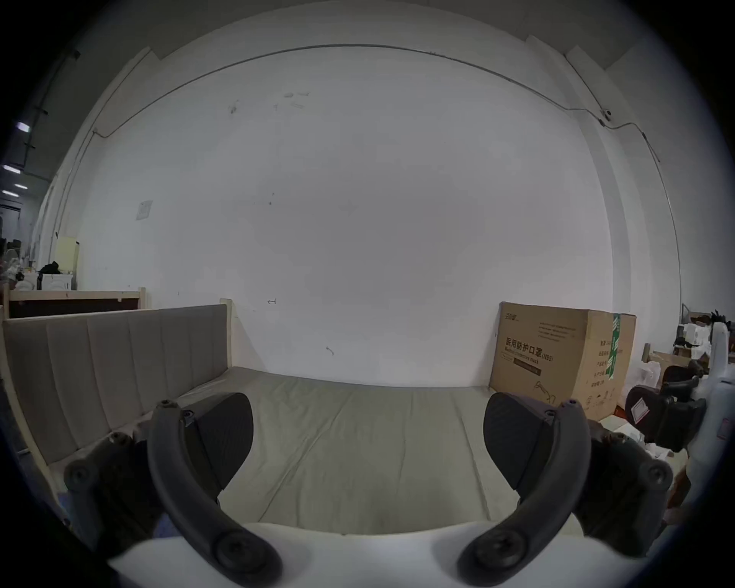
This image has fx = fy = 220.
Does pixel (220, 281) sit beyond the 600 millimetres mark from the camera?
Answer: Yep.
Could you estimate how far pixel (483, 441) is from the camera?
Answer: ~565 millimetres.
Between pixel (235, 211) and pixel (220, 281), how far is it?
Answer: ~420 millimetres.
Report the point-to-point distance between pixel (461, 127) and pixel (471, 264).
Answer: ~930 millimetres.
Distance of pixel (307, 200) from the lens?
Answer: ~1073 millimetres.
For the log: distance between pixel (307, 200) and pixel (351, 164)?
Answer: ~314 millimetres.
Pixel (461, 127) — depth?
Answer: ~1057 millimetres.
